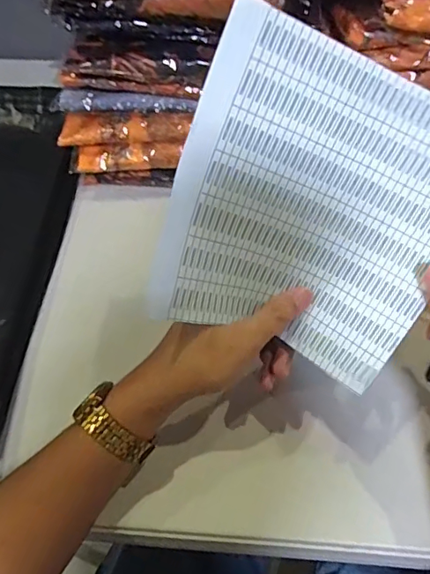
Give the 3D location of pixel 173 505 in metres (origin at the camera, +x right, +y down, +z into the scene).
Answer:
(-0.033, 0.175, 0.399)

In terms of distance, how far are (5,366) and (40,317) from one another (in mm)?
63

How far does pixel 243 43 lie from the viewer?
0.930ft

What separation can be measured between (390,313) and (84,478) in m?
0.244

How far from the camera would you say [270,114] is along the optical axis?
1.000 ft

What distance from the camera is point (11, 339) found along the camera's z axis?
472 millimetres

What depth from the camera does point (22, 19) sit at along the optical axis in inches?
36.86

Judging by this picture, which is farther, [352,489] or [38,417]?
[38,417]

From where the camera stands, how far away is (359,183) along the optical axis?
0.327m

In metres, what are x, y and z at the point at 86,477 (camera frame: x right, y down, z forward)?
(-0.090, 0.135, 0.357)

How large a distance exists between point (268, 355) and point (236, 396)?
0.077 metres

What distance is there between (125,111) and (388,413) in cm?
39.4

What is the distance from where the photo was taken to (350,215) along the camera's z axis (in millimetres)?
336

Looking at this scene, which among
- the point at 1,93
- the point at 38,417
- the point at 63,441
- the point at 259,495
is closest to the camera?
the point at 63,441

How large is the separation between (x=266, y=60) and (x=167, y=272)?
0.138 meters

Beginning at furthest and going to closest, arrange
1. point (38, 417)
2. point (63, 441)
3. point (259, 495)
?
point (38, 417) → point (259, 495) → point (63, 441)

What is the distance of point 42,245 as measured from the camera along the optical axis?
534mm

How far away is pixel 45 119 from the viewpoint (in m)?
0.632

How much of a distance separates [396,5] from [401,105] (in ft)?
0.476

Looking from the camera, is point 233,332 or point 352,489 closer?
point 233,332

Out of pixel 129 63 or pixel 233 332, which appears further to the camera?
pixel 129 63

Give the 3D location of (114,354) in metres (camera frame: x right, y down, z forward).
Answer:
(-0.099, 0.067, 0.496)

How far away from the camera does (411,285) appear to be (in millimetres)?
335
